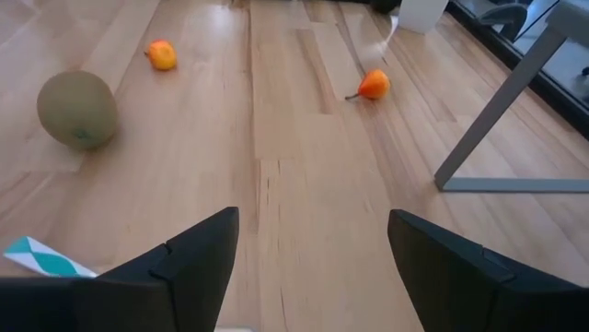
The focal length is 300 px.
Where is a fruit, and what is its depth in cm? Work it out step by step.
Pixel: (76, 105)
Opposite edges: (67, 72), (86, 148)
Size in the image = √((86 − 67)² + (148 − 72)²) = 78 px
Physical size ≈ 5.9 cm
Distance from the camera = focal length × physical size ÷ size in the image = 300 × 5.9 ÷ 78 = 22.7 cm
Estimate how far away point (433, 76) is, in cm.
40.3
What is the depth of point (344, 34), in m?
0.456
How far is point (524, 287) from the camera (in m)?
0.058
